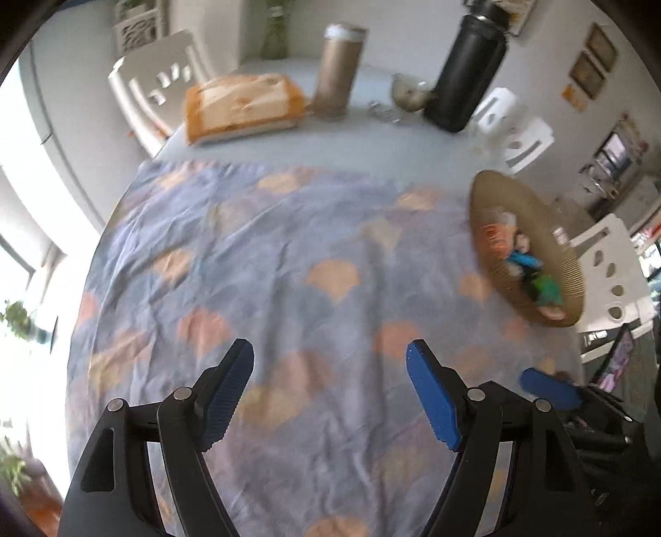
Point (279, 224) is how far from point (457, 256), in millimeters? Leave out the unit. 233
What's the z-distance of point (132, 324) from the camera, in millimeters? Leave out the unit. 197
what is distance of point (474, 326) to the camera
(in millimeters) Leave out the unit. 267
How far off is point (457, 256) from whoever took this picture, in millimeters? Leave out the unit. 310
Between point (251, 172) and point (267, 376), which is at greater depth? point (251, 172)
